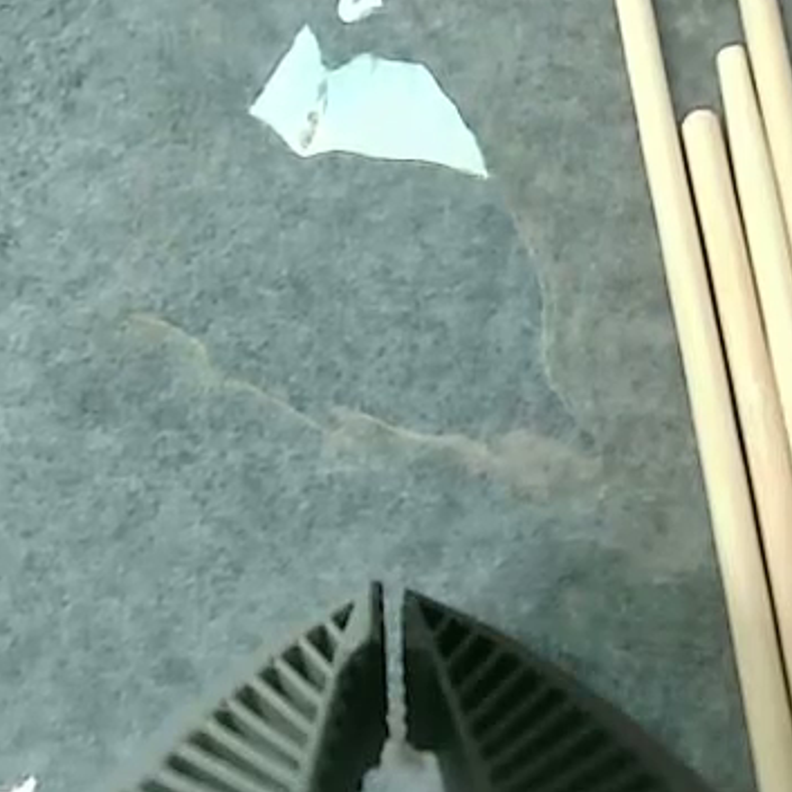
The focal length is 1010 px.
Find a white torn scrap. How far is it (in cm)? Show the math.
Position in the image: (375, 108)
Edge pixels: (363, 155), (395, 62)
Apparent size = √((395 - 363)² + (155 - 62)²) = 98 px
Real size ≈ 1.8 cm
Distance from the camera = focal length × real size / apparent size = 1010 × 1.8 / 98 = 18.6 cm
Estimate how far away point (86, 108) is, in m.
0.190
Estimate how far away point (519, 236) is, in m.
0.165
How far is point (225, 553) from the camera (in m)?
0.163
